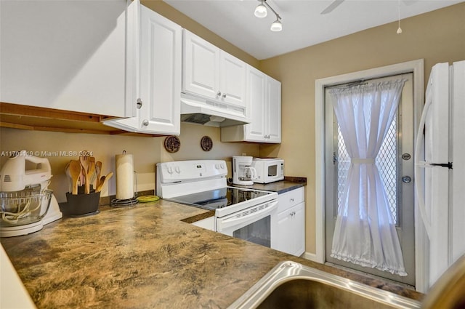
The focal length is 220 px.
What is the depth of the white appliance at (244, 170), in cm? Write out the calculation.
Edges: (244, 155), (244, 185)
Actual span: about 32.2 cm
Apparent span = 185 - 155 = 30 px
Depth = focal length * actual span / apparent span = 220 * 32.2 / 30 = 236.1 cm
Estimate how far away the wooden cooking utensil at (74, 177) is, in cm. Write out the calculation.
Edges: (75, 160), (72, 194)
Actual span: about 19.0 cm
Apparent span = sqrt((75 - 72)^2 + (194 - 160)^2) = 34 px
Depth = focal length * actual span / apparent span = 220 * 19.0 / 34 = 122.9 cm
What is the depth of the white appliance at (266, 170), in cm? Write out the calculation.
Edges: (252, 165), (284, 165)
Actual span: about 35.9 cm
Apparent span = 284 - 252 = 32 px
Depth = focal length * actual span / apparent span = 220 * 35.9 / 32 = 246.8 cm
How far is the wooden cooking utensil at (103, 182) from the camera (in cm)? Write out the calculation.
Edges: (111, 171), (97, 192)
Actual span: about 15.4 cm
Apparent span = sqrt((111 - 97)^2 + (192 - 171)^2) = 25 px
Depth = focal length * actual span / apparent span = 220 * 15.4 / 25 = 135.5 cm
